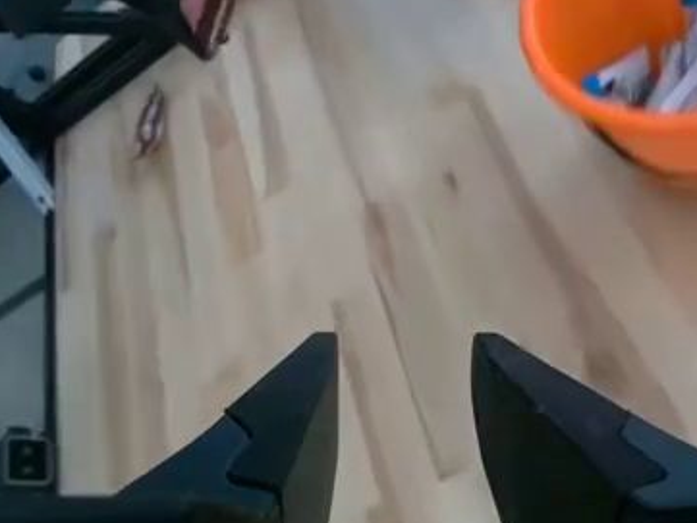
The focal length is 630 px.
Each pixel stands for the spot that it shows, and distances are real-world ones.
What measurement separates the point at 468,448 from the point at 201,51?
319 mm

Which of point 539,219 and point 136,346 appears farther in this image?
point 136,346

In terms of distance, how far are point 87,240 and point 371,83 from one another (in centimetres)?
37.0

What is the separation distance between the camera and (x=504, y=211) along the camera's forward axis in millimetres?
447

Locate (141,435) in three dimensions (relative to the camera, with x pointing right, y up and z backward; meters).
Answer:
(-0.182, -0.153, -0.559)

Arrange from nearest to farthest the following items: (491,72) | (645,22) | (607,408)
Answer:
(607,408) → (645,22) → (491,72)

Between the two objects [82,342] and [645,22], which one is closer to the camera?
[645,22]

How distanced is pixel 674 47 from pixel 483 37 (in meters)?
0.164

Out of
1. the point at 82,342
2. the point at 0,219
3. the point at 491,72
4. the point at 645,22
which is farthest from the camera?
the point at 0,219

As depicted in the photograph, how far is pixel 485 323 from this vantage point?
0.425 meters

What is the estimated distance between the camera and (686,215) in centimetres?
37.9

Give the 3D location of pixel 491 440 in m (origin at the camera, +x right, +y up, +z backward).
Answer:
(0.021, -0.027, -0.093)

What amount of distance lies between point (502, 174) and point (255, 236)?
0.752 ft

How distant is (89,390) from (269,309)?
0.221m

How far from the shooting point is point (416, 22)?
1.828 ft

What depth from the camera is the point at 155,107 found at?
2.329 ft

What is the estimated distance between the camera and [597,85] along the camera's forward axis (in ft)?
1.163

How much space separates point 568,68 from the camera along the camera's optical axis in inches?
13.69

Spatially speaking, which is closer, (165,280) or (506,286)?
(506,286)

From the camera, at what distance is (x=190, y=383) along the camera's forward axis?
1.801 feet

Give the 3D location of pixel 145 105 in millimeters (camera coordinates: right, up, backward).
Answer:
(-236, 182, -740)

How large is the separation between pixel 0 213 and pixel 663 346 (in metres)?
2.946

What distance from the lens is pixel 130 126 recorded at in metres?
0.745
